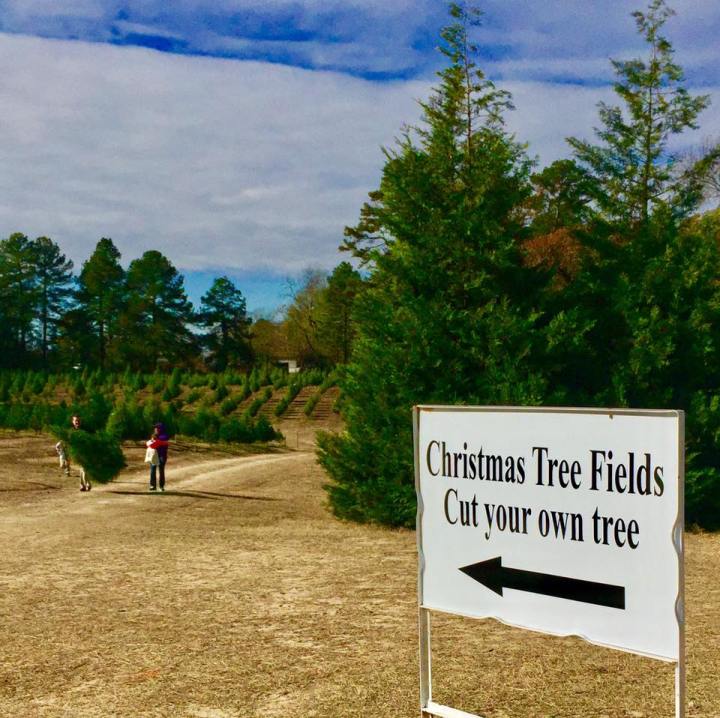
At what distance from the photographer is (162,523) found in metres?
14.5

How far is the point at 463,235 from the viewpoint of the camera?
13.9 m

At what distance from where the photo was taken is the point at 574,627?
3980 mm

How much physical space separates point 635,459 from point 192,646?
14.4 ft

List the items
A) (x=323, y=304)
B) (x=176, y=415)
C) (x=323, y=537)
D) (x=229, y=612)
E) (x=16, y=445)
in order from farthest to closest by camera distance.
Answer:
(x=323, y=304)
(x=176, y=415)
(x=16, y=445)
(x=323, y=537)
(x=229, y=612)

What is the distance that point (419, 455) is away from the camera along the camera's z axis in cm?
465

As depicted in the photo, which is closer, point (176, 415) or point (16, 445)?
point (16, 445)

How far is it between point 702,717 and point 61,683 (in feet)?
13.6

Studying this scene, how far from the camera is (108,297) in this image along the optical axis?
71.6 meters

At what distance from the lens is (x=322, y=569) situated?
10.3 metres

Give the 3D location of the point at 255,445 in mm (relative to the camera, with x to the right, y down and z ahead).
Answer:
(-3786, 3134, 32000)

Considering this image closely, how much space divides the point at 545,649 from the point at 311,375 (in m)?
40.4

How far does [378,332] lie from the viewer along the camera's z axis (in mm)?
14320

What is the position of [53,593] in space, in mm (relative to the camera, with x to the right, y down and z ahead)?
(-3115, 2383, 8977)

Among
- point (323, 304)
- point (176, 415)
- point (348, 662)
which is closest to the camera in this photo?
point (348, 662)

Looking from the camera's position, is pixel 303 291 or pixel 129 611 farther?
pixel 303 291

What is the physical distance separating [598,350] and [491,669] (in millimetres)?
9357

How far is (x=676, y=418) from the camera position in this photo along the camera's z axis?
3.62m

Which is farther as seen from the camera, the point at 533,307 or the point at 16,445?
the point at 16,445

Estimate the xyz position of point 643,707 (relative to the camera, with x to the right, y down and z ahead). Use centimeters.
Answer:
(176, 216, 548)

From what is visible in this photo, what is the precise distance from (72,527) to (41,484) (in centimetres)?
744

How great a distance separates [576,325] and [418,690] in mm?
8874

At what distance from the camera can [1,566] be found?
10469 mm
